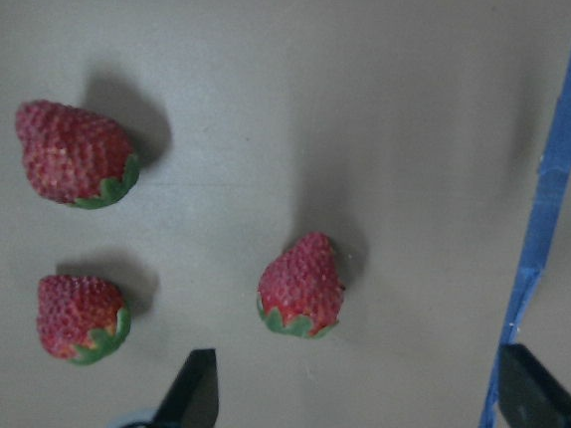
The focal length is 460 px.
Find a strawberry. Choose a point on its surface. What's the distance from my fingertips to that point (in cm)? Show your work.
Where the fingertips would meet: pixel (354, 356), depth ~ 16.0 cm
Strawberry: pixel (81, 163), depth ~ 13.7 cm
Ahead = object depth - fingertip depth = 13.7 - 16.0 = -2.3 cm
Right of the fingertips ~ -8.3 cm
Down from the fingertips ~ -6.6 cm
Distance = sqrt(ahead**2 + right**2 + down**2) = sqrt((-2.3)**2 + (-8.3)**2 + (-6.6)**2) = 10.9 cm
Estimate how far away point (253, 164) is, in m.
0.163
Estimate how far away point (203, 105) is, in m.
0.155
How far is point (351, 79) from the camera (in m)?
0.148
